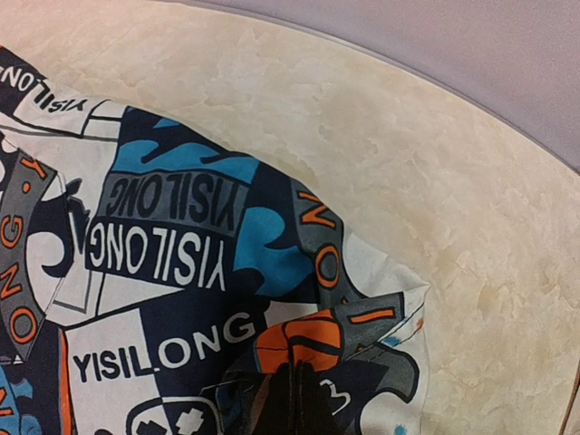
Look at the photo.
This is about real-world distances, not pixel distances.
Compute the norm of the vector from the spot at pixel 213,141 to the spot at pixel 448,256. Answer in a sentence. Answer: The estimated distance from the spot at pixel 448,256 to the spot at pixel 213,141 is 13.9 centimetres.
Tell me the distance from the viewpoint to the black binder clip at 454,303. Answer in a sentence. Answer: I don't see a black binder clip.
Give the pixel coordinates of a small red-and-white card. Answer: The camera can't see the small red-and-white card from here.
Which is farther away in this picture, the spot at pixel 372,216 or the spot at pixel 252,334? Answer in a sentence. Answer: When the spot at pixel 372,216 and the spot at pixel 252,334 are compared by camera distance, the farther is the spot at pixel 372,216.
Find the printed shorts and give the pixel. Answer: 163,299
